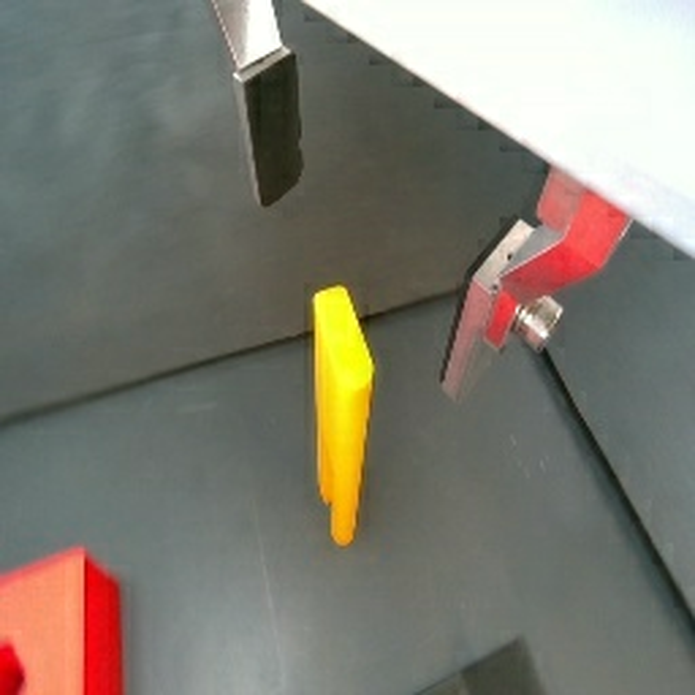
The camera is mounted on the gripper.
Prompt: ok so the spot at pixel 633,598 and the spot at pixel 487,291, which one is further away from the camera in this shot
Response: the spot at pixel 633,598

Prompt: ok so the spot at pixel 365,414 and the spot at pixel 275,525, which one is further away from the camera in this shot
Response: the spot at pixel 275,525

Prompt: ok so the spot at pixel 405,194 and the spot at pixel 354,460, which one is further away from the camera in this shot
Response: the spot at pixel 405,194

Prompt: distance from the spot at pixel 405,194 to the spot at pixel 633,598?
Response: 27.0cm

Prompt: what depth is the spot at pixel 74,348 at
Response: 31.4cm

